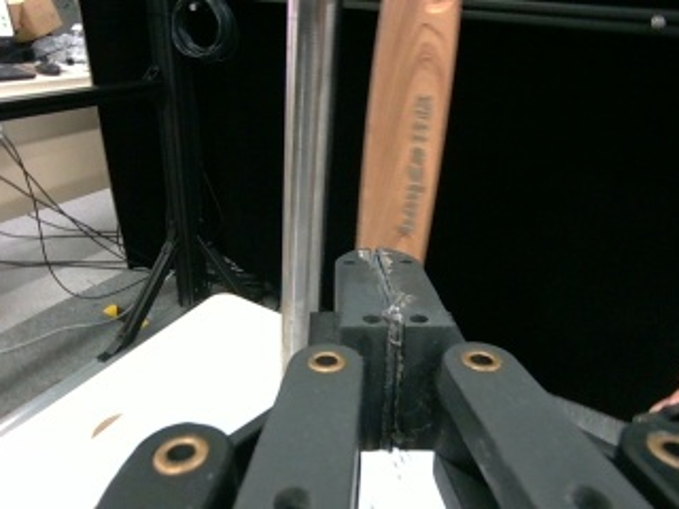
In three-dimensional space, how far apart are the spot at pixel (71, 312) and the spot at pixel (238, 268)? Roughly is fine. My estimate is 23 inches.
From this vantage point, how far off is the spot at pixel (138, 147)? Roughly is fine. I'd estimate 53 inches.
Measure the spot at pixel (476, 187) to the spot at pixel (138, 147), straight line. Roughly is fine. The distance is about 37 inches.
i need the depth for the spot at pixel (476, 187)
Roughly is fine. The camera is 42 inches from the spot at pixel (476, 187).
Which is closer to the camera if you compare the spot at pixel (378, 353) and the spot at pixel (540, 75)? The spot at pixel (378, 353) is nearer the lens.
